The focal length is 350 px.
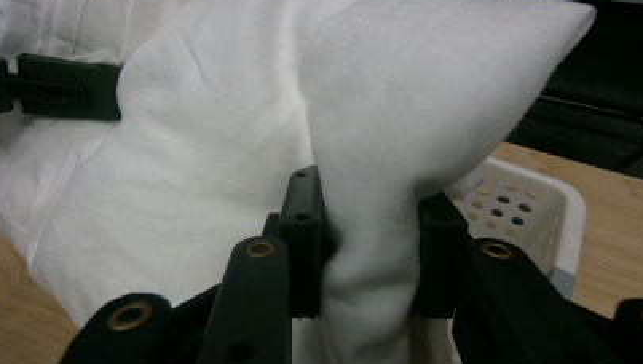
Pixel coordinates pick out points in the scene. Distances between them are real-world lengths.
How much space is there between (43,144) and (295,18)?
0.121 metres

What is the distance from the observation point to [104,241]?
0.114m

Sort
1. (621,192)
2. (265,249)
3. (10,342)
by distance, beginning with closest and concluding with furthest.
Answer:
(265,249) < (10,342) < (621,192)

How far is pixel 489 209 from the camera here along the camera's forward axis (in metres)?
0.270

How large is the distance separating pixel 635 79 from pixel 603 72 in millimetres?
53

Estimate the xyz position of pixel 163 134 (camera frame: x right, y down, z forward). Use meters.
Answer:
(-0.058, -0.017, 0.127)

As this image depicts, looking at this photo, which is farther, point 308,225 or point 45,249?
point 45,249

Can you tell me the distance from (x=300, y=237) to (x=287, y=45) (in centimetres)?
6.8

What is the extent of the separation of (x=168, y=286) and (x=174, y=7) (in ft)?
0.393

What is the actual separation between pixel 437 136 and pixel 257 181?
63 mm

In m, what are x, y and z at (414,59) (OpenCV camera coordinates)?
(0.020, -0.027, 0.076)

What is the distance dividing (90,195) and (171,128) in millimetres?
37

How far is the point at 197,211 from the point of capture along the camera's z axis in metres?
0.113

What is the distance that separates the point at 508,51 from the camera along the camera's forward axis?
0.223 ft

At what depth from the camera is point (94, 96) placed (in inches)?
5.47

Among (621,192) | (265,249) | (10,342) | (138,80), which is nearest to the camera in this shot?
(265,249)

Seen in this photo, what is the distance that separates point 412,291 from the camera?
80 millimetres

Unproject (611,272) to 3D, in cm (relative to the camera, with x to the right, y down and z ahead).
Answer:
(22.4, 7.0, 26.4)

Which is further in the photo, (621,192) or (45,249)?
(621,192)

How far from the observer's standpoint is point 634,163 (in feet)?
3.355

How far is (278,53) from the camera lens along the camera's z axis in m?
0.113

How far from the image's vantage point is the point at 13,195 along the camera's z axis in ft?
0.484

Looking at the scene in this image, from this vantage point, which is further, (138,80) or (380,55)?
(138,80)
